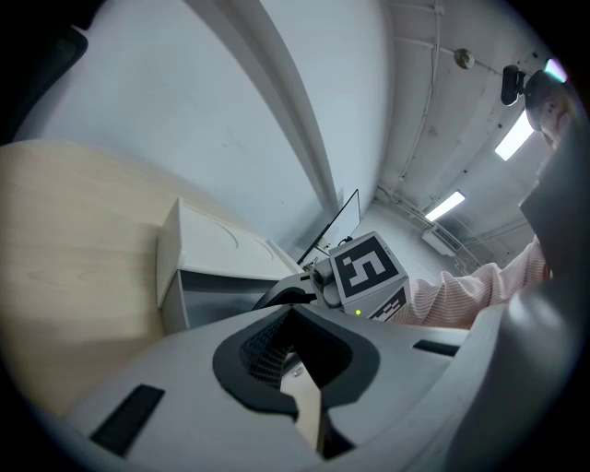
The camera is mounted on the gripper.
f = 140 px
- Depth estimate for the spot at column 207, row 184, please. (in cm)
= 64.4
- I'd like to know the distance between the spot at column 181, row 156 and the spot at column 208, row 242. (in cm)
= 59.5
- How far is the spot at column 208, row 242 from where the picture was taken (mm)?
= 175
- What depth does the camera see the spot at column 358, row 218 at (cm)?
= 221.7
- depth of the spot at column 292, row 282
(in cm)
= 19.2
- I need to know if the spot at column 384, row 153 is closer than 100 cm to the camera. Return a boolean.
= False
